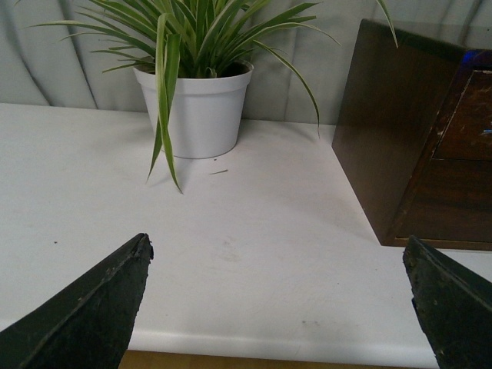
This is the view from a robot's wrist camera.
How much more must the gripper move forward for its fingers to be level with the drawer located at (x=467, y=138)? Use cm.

around 17.8 centimeters

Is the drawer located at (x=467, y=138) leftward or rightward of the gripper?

right

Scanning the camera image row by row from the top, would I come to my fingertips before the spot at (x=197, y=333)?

yes

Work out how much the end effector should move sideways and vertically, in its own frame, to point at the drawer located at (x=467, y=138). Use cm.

right by 18.8 centimeters / down by 3.0 centimeters

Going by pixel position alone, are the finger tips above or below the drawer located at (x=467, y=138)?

below

